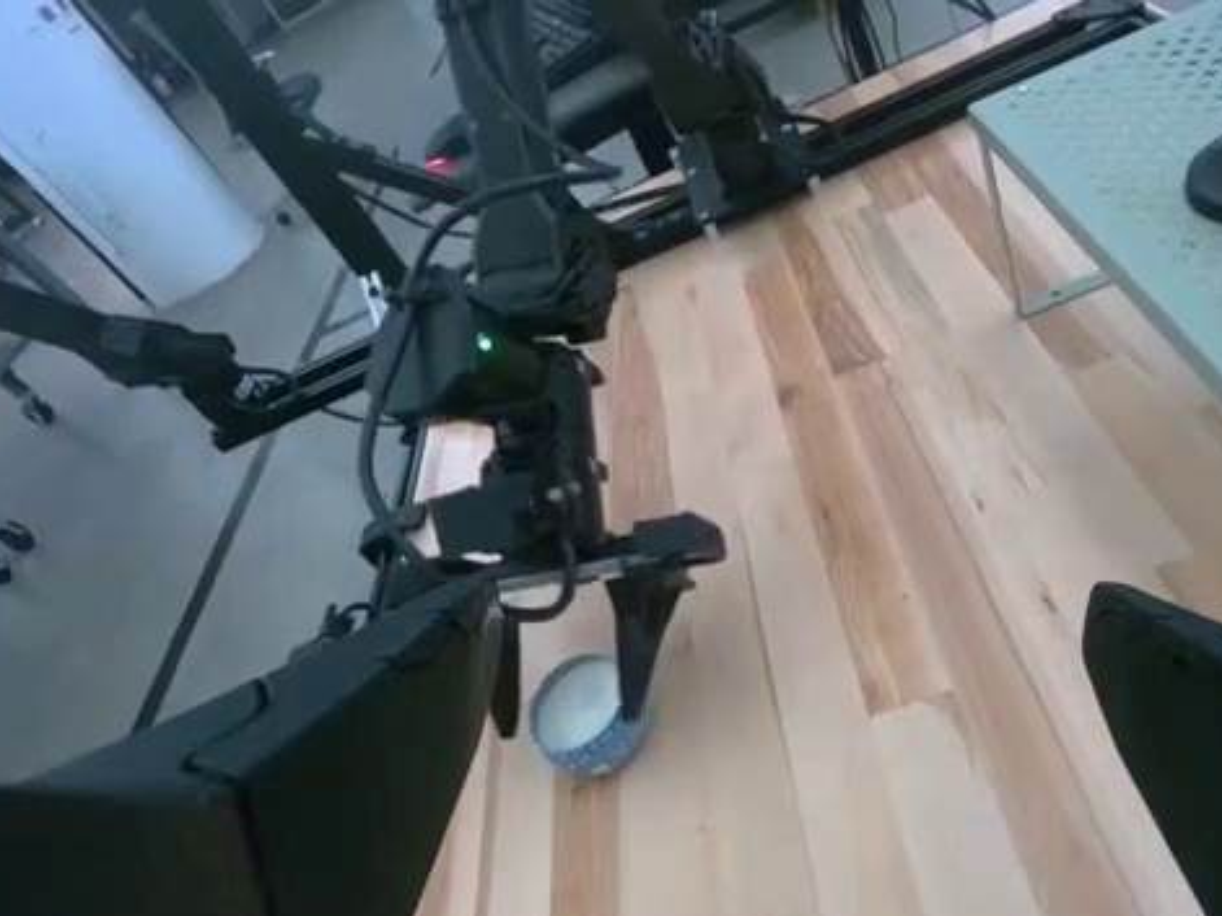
### How wide is the blue-and-white patterned candle cup at [587, 740], for grasping purposes?
I'd estimate 4.8 centimeters.

### Along the viewing direction, how far away is the blue-and-white patterned candle cup at [587, 740]?
That's 43.2 centimeters.

